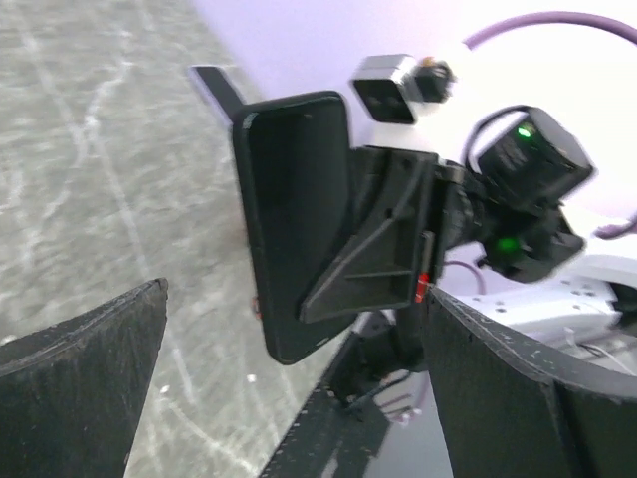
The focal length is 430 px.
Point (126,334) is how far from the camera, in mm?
I'd estimate 115 millimeters.
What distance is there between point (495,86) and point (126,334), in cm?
Roughly 71.4 centimeters in a straight line.
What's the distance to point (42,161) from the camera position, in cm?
Approximately 44.3 centimeters.
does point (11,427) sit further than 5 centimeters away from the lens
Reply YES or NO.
YES
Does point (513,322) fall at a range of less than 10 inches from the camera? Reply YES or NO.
NO
